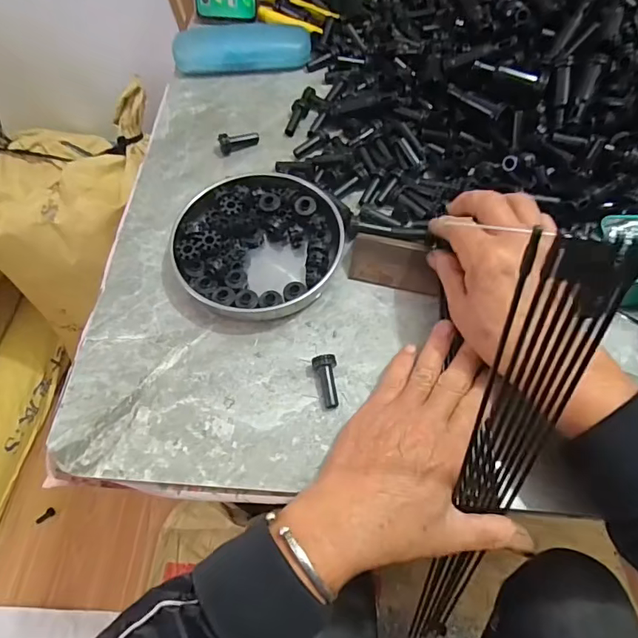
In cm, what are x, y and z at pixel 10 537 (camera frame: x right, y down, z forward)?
(-69.2, 49.1, 107.0)

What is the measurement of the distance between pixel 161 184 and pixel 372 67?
0.864 feet

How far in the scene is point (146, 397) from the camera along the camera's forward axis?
1.175 ft

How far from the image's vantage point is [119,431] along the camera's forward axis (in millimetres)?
346

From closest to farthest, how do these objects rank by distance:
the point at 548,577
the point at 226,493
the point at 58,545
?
the point at 226,493
the point at 548,577
the point at 58,545

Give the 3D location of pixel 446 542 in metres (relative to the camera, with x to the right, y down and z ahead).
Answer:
(0.077, 0.135, 0.287)

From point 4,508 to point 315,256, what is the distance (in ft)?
3.533

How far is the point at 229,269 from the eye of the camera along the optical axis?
39.4 cm

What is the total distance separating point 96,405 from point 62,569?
0.932 metres

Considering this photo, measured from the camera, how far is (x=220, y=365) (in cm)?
37.0

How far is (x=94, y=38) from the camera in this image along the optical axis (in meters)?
0.813

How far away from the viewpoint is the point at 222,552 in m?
0.275

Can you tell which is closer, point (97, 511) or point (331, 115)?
point (331, 115)

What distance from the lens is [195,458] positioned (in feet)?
1.102

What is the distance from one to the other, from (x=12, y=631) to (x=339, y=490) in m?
1.111

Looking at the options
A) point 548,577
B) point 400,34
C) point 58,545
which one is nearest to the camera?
point 548,577

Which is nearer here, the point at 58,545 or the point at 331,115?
the point at 331,115

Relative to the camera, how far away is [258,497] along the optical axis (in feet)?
1.091

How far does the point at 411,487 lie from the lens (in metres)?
0.280

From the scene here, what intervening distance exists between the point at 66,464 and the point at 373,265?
0.901 feet

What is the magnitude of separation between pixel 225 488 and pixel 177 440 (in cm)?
4.9

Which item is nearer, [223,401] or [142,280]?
[223,401]

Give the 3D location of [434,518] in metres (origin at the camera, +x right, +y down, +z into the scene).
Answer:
(0.069, 0.119, 0.284)
